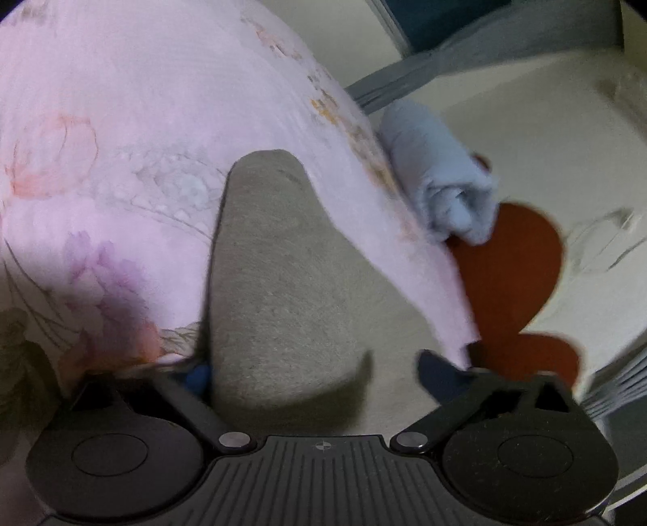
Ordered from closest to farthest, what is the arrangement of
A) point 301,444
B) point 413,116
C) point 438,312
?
1. point 301,444
2. point 438,312
3. point 413,116

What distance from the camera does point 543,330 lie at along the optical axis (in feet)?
3.19

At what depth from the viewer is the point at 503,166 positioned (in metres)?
1.33

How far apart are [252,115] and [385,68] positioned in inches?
65.44

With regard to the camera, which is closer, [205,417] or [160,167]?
[205,417]

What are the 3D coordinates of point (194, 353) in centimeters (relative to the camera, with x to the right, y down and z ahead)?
(-5.3, 3.0, 11.4)

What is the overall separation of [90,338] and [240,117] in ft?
0.74

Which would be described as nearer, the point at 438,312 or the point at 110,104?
the point at 110,104

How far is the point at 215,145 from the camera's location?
0.18m

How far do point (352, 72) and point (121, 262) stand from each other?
1.82 m

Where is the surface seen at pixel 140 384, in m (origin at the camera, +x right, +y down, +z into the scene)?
(-0.057, 0.032, 0.078)

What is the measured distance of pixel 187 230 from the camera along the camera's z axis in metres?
0.14

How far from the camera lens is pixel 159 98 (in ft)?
0.49

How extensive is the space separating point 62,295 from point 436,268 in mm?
1047

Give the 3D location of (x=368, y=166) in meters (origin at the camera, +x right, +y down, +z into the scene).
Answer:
(0.104, -0.261, 0.651)

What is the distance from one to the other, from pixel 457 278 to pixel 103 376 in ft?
4.42

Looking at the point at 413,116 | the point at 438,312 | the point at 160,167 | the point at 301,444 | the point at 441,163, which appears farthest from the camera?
the point at 413,116

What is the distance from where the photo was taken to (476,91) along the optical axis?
155.9 cm

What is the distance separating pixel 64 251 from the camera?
7.8 centimetres

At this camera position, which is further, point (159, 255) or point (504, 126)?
point (504, 126)

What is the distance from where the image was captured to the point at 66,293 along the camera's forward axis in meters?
0.07

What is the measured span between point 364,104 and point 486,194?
98.1 cm

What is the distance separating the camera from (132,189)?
0.11 m
